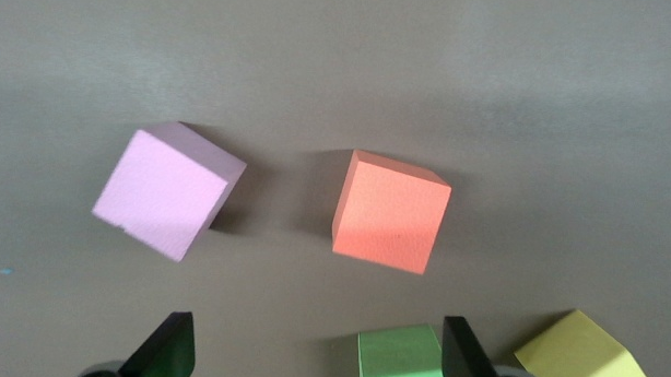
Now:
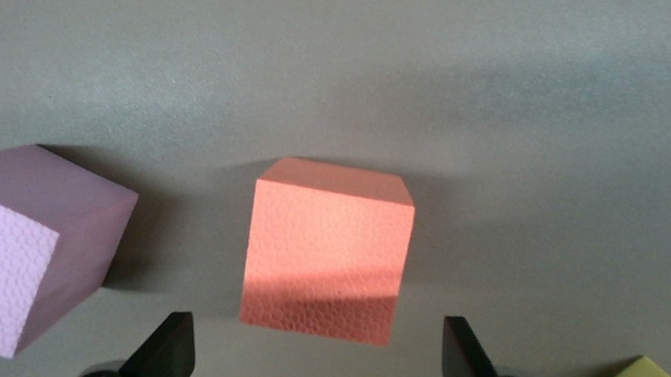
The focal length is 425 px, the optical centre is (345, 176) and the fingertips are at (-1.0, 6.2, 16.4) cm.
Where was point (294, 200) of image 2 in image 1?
[379, 175]
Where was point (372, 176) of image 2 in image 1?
[415, 168]
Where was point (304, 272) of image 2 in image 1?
[378, 222]
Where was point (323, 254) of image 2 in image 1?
[392, 211]
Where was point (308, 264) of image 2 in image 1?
[382, 217]
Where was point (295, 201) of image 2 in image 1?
[380, 176]
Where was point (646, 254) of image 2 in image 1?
[585, 239]
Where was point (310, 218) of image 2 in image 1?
[388, 188]
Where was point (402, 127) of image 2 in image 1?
[436, 137]
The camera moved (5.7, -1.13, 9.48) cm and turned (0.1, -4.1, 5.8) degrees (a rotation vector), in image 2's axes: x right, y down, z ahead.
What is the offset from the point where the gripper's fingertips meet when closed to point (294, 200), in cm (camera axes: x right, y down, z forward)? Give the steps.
Match in image 1: (379, 175)
Lens distortion: small
With the camera's turn undone = (379, 175) rotated by (-0.1, 4.1, -5.8) degrees = (410, 171)
Disparity in x = 410 − 294 = 116 px
Pixels from centre = 410 − 345 = 65 px
Depth = (focal length × move right − pixels from centre × move ahead) ÷ disparity = (425 × 5.7 − 65 × 9.48) ÷ 116 = (2422.5 − 616.2) ÷ 116 = 1806.3 ÷ 116 = 15.6 cm
Right of the camera = (x − centre x) × depth ÷ focal length = (294 − 345) × 15.6 ÷ 425 = -1.9 cm
Down from the camera = (y − centre y) × depth ÷ focal length = (200 − 176) × 15.6 ÷ 425 = 0.9 cm
Offset = (right, down, depth) − fingertips = (-1.9, 0.9, 15.6) − (-1.0, 6.2, 16.4) = (-0.9, -5.3, -0.8) cm
Between the fingers? no
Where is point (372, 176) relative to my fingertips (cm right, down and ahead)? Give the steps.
Match in image 1: (415, 168)
Lens distortion: small
With the camera's turn undone = (415, 168) rotated by (-0.1, 4.1, -5.8) degrees = (445, 160)
Disparity in x = 445 − 372 = 73 px
Pixels from centre = 445 − 345 = 100 px
Depth = (focal length × move right − pixels from centre × move ahead) ÷ disparity = (425 × 5.7 − 100 × 9.48) ÷ 73 = (2422.5 − 948) ÷ 73 = 1474.5 ÷ 73 = 20.2 cm
Right of the camera = (x − centre x) × depth ÷ focal length = (372 − 345) × 20.2 ÷ 425 = 1.3 cm
Down from the camera = (y − centre y) × depth ÷ focal length = (176 − 176) × 20.2 ÷ 425 = 0.0 cm
Offset = (right, down, depth) − fingertips = (1.3, 0.0, 20.2) − (-1.0, 6.2, 16.4) = (2.3, -6.2, 3.8) cm
Between the fingers? no
